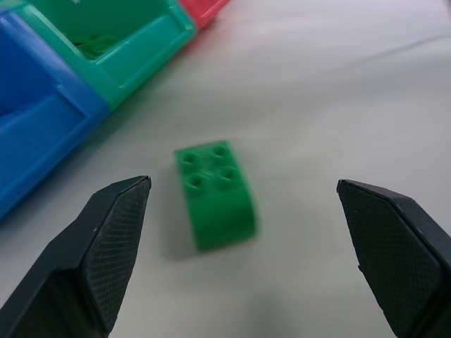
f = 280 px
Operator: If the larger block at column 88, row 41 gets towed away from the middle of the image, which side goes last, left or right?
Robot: Right
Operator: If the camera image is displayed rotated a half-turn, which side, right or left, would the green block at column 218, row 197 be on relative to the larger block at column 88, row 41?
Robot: Left
